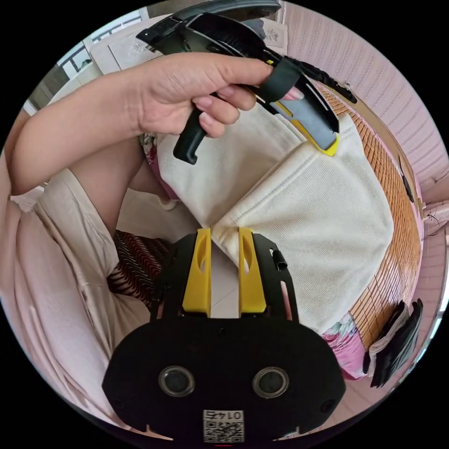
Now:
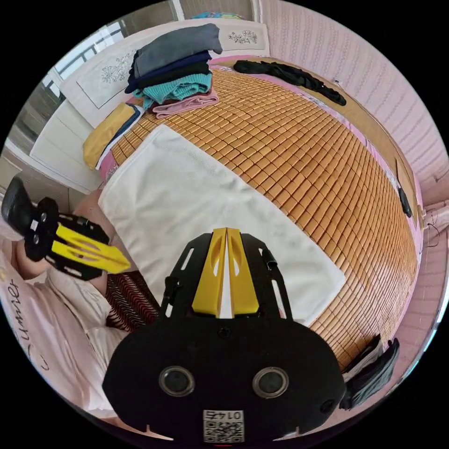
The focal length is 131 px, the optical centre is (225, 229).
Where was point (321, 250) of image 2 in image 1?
[361, 183]
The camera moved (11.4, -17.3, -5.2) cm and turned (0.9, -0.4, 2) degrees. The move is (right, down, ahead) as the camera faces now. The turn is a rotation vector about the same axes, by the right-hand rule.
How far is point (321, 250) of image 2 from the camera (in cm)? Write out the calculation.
Same point in image 1: (361, 183)
Lens distortion: too large to triangulate
Depth ~ 25.9 cm
